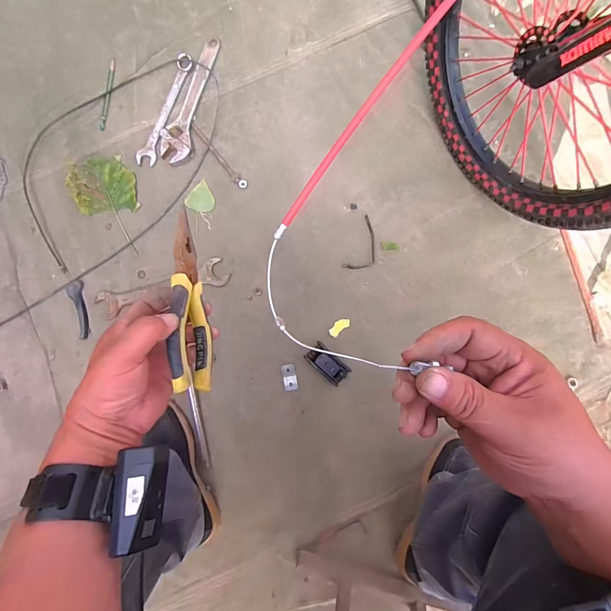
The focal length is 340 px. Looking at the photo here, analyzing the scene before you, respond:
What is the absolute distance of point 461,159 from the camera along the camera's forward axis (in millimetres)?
674

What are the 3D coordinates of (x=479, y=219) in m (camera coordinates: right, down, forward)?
(0.352, -0.173, 0.686)

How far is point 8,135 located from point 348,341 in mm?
803

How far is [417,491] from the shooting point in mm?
634

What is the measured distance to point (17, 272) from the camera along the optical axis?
0.687m

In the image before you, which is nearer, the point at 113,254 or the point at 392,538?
the point at 392,538

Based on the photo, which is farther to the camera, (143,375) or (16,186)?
(16,186)

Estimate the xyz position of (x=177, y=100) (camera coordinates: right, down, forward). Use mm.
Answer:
(-264, -425, 702)

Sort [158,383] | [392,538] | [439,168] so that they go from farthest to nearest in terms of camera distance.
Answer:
1. [439,168]
2. [392,538]
3. [158,383]

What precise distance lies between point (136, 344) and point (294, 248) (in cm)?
46.0

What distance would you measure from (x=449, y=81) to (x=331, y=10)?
12.19 inches

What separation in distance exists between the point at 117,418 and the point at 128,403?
1.4cm

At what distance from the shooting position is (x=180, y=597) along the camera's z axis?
2.088ft

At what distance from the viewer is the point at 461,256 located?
2.231ft

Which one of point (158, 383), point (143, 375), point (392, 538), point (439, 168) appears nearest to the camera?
point (143, 375)

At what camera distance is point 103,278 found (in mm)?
696

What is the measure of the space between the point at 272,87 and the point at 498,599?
0.856 meters

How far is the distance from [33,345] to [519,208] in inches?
37.81

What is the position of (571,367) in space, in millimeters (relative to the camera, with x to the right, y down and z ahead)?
(525, 123, 669)

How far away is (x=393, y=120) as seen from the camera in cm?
69.7

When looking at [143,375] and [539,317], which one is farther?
[539,317]

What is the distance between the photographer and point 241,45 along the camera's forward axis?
707mm

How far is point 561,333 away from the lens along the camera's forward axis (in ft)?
2.204
